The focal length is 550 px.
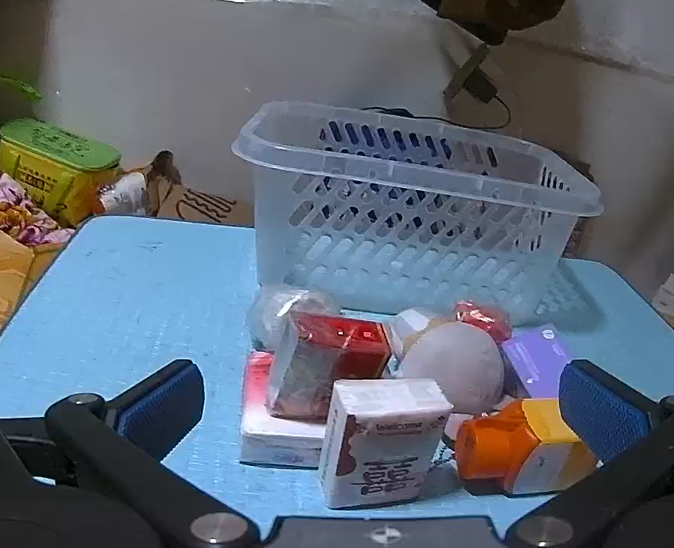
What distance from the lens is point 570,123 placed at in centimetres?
114.6

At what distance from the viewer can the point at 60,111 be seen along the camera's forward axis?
1121 millimetres

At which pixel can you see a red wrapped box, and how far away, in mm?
(326,366), 259 mm

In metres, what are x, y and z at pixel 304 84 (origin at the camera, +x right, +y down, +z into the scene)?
(-0.073, -0.396, 1.113)

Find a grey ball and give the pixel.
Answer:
[455,366]

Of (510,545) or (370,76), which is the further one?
(370,76)

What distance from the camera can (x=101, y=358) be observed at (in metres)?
0.342

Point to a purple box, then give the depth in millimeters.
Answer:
[536, 359], 321 millimeters

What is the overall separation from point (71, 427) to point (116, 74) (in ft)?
3.908

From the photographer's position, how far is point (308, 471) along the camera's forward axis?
0.284m

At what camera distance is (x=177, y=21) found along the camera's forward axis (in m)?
1.045

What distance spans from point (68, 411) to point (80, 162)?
109.9 centimetres

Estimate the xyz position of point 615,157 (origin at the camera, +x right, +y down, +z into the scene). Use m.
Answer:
(0.666, -0.273, 1.180)

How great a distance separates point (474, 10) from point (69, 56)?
872mm

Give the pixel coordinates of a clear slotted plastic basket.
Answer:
[418,211]

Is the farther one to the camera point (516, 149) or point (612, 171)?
point (612, 171)

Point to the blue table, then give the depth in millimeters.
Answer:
(115, 307), 397 millimeters

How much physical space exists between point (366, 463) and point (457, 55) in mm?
1032

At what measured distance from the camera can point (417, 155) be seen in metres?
0.540

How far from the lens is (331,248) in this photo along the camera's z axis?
1.352 ft

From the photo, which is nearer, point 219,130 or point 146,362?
point 146,362

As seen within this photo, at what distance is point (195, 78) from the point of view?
3.616ft
